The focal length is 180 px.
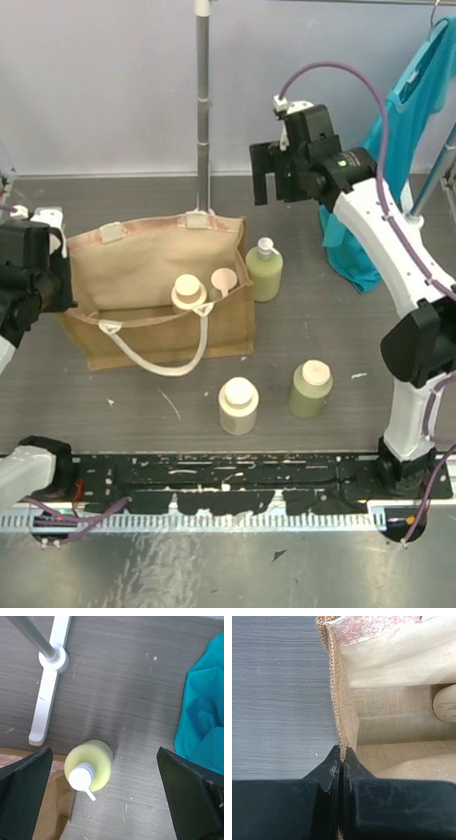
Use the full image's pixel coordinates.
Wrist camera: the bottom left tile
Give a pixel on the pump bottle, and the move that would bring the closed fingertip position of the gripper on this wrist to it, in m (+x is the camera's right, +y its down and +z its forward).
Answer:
[88, 766], offset (-0.026, 0.034, 0.107)

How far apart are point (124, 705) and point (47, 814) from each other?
0.251m

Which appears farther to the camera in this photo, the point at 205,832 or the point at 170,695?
the point at 170,695

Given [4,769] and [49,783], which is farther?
[49,783]

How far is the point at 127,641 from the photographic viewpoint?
39.5 centimetres

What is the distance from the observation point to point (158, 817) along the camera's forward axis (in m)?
0.396

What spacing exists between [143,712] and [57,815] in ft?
0.859

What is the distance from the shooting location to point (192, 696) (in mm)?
376

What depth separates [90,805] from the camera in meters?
0.400

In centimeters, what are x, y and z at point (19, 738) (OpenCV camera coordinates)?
(-20.7, 2.5, 40.2)

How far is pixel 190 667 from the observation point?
39.2 cm

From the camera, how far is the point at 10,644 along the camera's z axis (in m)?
0.400

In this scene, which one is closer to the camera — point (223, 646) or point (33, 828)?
point (33, 828)

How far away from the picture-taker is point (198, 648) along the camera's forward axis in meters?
0.391

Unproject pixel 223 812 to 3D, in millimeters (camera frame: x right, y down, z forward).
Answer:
(40, 30, 66)

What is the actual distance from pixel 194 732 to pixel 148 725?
0.092 meters

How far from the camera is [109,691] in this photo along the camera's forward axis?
39.6 centimetres

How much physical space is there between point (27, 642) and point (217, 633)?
16.10 inches
